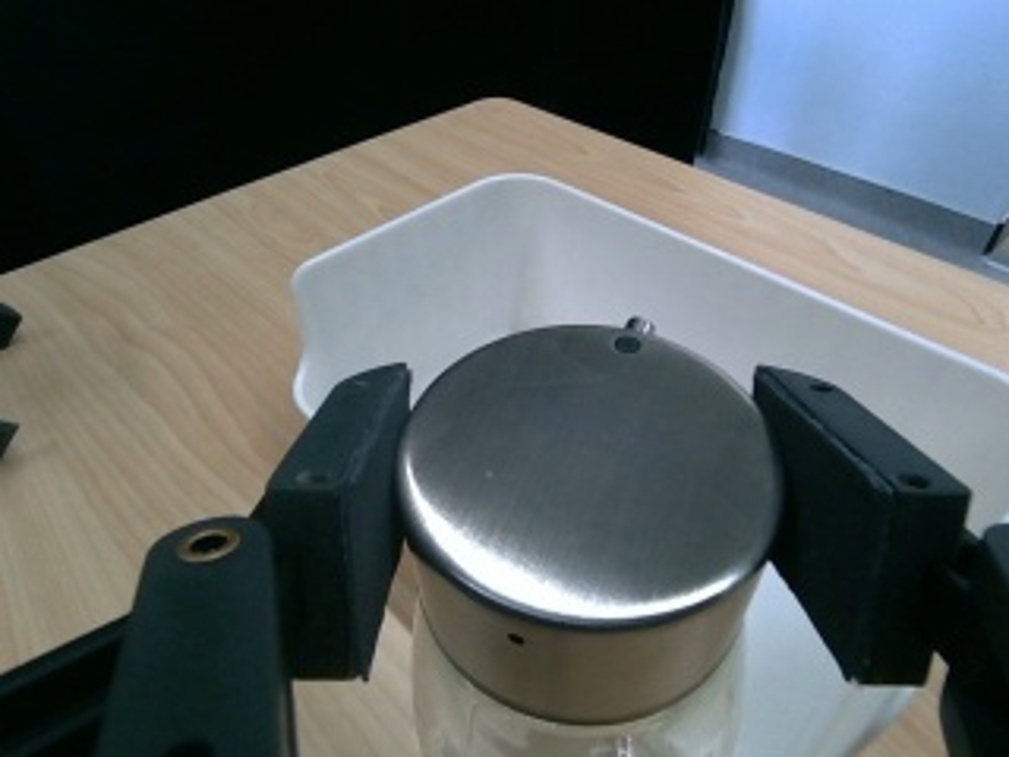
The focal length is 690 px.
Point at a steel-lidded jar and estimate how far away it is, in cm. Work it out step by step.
Pixel: (591, 474)
Edges: (409, 547), (778, 499)
Span in the image = √((778 − 409)² + (547 − 499)²) = 372 px
True span ≈ 3.9 cm
Distance from the camera = focal length × true span ÷ span in the image = 690 × 3.9 ÷ 372 = 7.2 cm
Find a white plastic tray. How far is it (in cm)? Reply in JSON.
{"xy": [518, 257], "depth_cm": 32.9}
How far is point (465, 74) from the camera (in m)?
1.426
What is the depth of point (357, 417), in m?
0.082
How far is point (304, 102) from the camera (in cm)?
122.3
